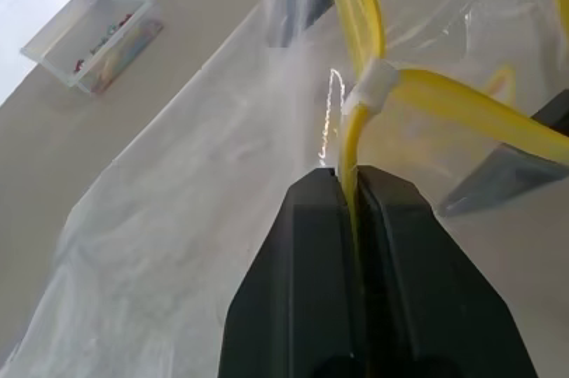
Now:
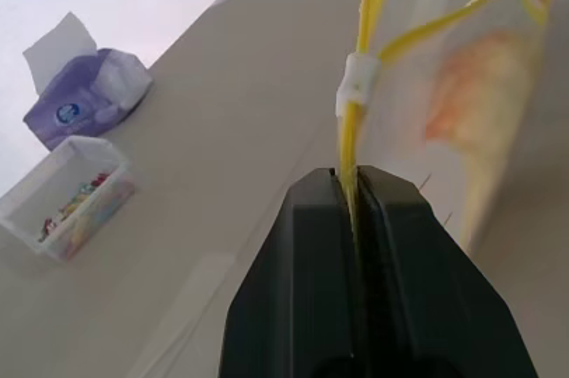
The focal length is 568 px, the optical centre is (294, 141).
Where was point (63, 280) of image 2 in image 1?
[97, 114]
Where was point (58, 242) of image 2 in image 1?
[89, 78]
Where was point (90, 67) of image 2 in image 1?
out of view
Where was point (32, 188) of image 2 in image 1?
[63, 29]
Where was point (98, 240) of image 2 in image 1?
[129, 76]
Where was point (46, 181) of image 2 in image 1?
[76, 22]
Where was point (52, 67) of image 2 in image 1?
out of view
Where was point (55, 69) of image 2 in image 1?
out of view
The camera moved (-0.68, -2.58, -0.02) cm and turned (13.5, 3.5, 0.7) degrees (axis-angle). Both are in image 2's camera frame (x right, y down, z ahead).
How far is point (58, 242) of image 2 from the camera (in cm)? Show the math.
In image 1: (89, 78)
Lens distortion: small
Corrected for the turn = (89, 78) rotated by (-13.5, -3.5, -0.7) degrees = (48, 215)
Shift in y = 215 - 242 = -27 px
Pixels from centre = 215 - 141 = 74 px
Depth = (focal length * move down - pixels from centre * move ahead) / shift = (568 * (-2.58) - 74 * (-0.02)) / (-27) = (-1465.44 - (-1.48)) / (-27) = -1463.96 / (-27) = 54.2 cm
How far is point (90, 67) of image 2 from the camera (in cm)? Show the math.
In image 1: out of view, so can't triangulate
Depth ~ 77.6 cm
